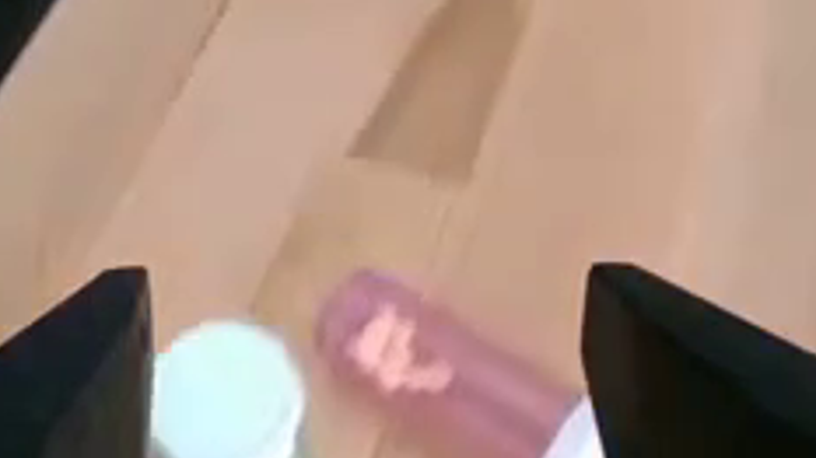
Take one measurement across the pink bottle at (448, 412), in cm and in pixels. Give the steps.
Actual size ~ 2.7 cm
Edge pixels: (424, 451), (492, 345)
Size in pixels = sqrt((492 - 424)**2 + (451 - 345)**2) = 126 px
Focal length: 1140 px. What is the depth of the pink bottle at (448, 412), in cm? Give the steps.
Distance = focal length * actual size / size in pixels = 1140 * 2.7 / 126 = 24.4 cm
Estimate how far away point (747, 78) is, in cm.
28.1
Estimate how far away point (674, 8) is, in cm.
29.7
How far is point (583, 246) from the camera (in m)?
0.260
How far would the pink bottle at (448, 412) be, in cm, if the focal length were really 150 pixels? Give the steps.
Distance = focal length * actual size / size in pixels = 150 * 2.7 / 126 = 3.2 cm
